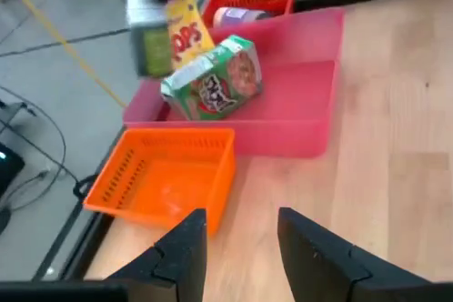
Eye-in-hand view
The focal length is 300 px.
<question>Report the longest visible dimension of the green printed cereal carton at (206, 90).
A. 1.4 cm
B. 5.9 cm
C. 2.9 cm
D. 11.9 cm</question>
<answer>D. 11.9 cm</answer>
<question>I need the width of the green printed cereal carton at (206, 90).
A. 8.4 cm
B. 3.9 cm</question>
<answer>A. 8.4 cm</answer>
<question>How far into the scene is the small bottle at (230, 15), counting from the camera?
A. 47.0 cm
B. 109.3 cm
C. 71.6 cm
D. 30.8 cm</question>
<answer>A. 47.0 cm</answer>
